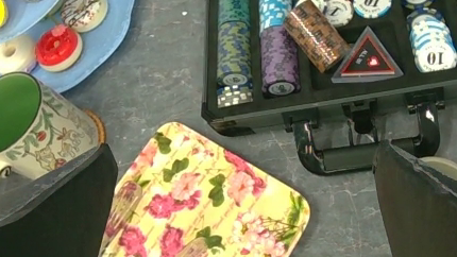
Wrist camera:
(1) How far away from the fingertips is the green-lined mug @ <30, 131>?
1) 4.3 inches 2) 15.6 inches 3) 8.2 inches
Solution: 2
